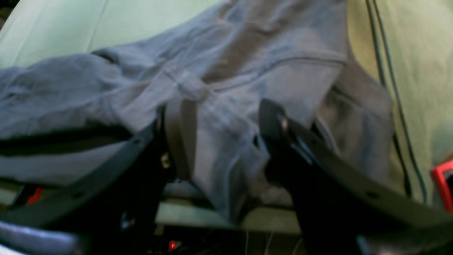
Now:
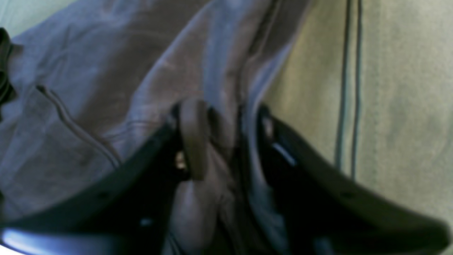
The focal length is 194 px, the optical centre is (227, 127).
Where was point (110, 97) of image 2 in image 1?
[225, 60]
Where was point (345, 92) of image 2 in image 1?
[378, 53]
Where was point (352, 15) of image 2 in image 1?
[373, 16]
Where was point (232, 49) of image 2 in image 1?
[305, 30]
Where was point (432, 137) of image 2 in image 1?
[441, 71]
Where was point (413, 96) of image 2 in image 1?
[423, 51]
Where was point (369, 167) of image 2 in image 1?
[405, 91]
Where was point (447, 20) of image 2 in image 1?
[432, 14]
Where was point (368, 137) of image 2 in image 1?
[399, 75]
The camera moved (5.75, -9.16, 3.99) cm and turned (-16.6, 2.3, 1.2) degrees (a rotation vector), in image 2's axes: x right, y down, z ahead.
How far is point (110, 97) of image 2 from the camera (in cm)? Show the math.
In image 1: (225, 60)
Lens distortion: small
Corrected for the turn = (225, 60) rotated by (16.6, -2.3, -1.2) degrees = (214, -12)
Parallax in y = -12 − 97 = -109 px
Pixels from centre = -12 − 127 = -139 px
Depth = (focal length × move down − pixels from centre × move ahead) ÷ parallax = (194 × (-9.16) − (-139) × 3.99) ÷ (-109) = (-1777.04 − (-554.61)) ÷ (-109) = -1222.43 ÷ (-109) = 11.2 cm
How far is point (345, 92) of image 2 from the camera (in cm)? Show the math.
In image 1: (378, 53)
Lens distortion: small
Corrected for the turn = (378, 53) rotated by (16.6, -2.3, -1.2) degrees = (388, -21)
Parallax in y = -21 − 92 = -113 px
Pixels from centre = -21 − 127 = -148 px
Depth = (focal length × move down − pixels from centre × move ahead) ÷ parallax = (194 × (-9.16) − (-148) × 3.99) ÷ (-113) = (-1777.04 − (-590.52)) ÷ (-113) = -1186.52 ÷ (-113) = 10.5 cm
